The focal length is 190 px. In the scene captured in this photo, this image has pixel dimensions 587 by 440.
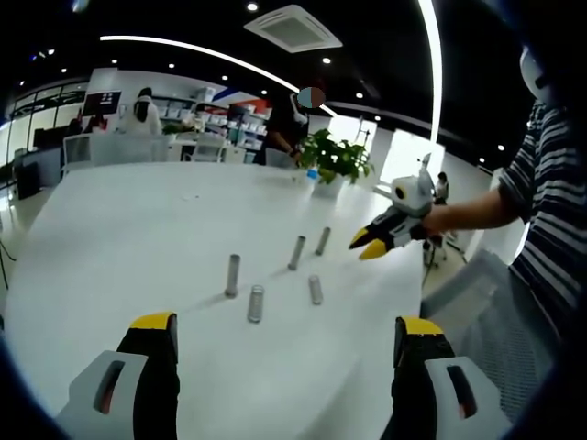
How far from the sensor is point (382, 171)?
14.865 feet

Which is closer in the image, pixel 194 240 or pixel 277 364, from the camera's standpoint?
pixel 277 364

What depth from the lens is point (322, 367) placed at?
0.520ft

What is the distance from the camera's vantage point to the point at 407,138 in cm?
400.8

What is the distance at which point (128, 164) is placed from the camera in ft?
2.211

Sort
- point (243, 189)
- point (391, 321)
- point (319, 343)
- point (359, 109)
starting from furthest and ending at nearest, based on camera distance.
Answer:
point (359, 109)
point (243, 189)
point (391, 321)
point (319, 343)

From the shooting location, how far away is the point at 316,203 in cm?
75.8

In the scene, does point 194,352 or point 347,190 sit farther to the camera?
point 347,190

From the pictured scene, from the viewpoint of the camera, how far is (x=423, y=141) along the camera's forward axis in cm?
375.2

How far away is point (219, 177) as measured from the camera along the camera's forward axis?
76.6 centimetres

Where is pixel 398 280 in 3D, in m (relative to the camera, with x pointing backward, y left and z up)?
(-0.353, -0.226, -0.113)

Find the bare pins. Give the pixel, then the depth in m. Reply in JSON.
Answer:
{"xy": [233, 275], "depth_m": 0.209}

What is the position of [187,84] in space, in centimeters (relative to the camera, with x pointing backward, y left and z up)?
(-330.2, 252.9, 348.9)

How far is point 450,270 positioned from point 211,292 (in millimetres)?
3975

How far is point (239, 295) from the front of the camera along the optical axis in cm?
22.8

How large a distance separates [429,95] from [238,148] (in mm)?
3853

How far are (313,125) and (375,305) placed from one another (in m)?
6.081

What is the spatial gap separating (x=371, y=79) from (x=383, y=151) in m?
2.058
